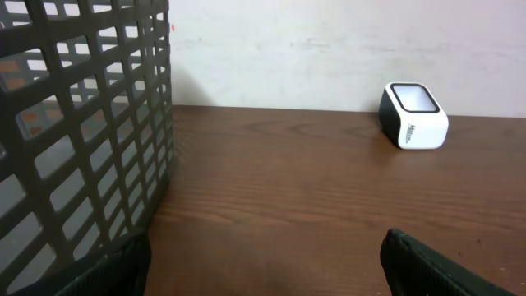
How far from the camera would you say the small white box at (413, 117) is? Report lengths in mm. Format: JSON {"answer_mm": 448}
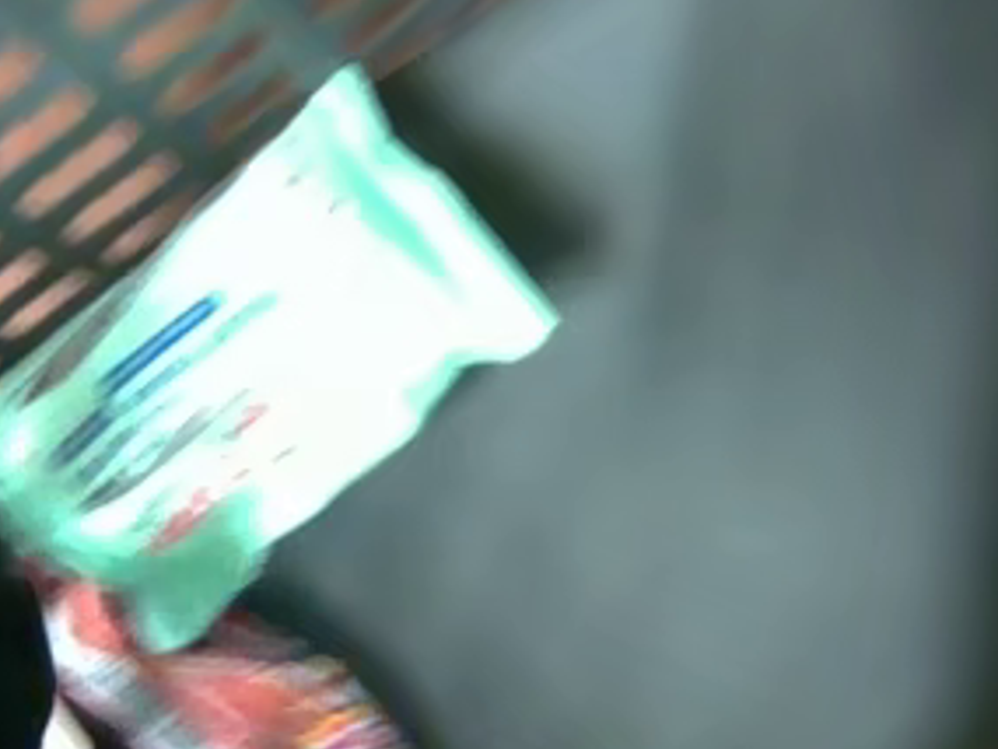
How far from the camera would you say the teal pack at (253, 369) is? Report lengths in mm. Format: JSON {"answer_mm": 255}
